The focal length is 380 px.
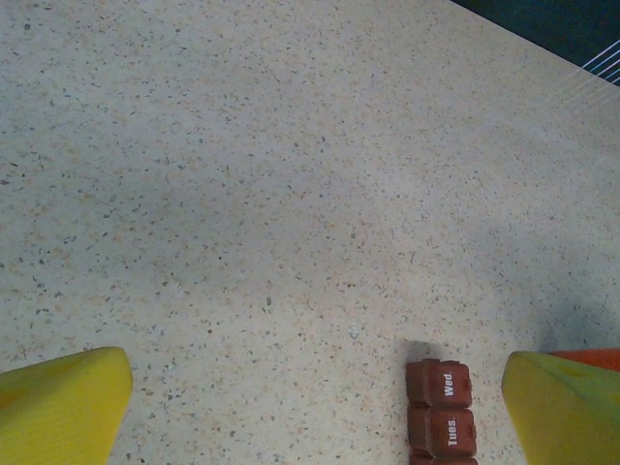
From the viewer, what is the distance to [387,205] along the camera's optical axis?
12.34 inches

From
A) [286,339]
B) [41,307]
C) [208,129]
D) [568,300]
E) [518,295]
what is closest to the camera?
[41,307]

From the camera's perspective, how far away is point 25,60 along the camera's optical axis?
23.2cm

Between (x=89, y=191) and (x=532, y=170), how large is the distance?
430mm

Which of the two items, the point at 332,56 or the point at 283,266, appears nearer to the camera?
the point at 283,266

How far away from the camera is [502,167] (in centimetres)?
39.9

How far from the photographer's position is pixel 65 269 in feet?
0.67

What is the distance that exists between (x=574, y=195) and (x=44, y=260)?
51.7 cm

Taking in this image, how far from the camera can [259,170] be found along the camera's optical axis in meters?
0.27

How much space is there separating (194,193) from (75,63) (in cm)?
11.5

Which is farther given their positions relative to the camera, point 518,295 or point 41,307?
point 518,295

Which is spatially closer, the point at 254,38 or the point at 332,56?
the point at 254,38

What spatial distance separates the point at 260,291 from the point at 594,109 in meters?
0.57

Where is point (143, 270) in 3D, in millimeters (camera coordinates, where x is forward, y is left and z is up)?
(219, 97, -23)

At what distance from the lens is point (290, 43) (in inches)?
13.06

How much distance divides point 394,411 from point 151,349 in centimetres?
16.2

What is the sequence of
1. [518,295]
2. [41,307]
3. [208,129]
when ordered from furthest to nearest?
[518,295] → [208,129] → [41,307]

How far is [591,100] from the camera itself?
0.55 meters

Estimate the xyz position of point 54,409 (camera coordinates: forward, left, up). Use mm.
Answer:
(69, 48, -33)

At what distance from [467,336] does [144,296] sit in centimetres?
24.1

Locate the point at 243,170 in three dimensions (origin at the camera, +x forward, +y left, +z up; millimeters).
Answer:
(269, 47, 43)

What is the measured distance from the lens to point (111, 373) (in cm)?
8.8

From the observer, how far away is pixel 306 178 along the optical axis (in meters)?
0.29
